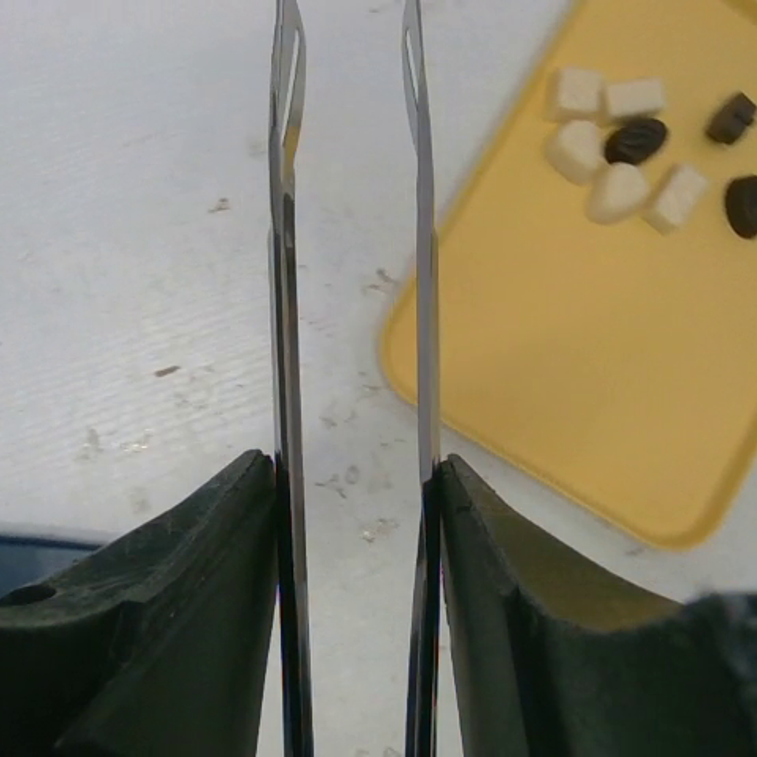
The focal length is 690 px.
Q1. Would you need to add to the cream cube seen at 574,156's x-coordinate to reach the centre's x? Answer in JSON.
A1. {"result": "no"}

Q2. Between saying the yellow tray seen at 630,335 is on the photo's right and saying it is on the photo's left, which is the mistake, the second or the first? Answer in JSON.
A2. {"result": "the second"}

Q3. From the camera's own point of view, is the yellow tray seen at 630,335 toward its right or left? Answer in JSON.
A3. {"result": "right"}

